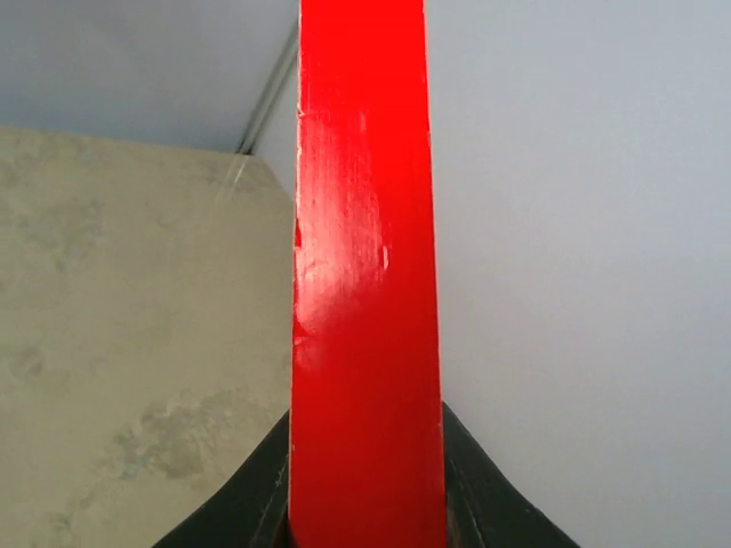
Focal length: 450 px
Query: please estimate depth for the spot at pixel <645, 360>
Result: 50.6 centimeters
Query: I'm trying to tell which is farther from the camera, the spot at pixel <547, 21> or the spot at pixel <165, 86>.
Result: the spot at pixel <165, 86>
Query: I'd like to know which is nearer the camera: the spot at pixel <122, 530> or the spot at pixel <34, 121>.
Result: the spot at pixel <122, 530>
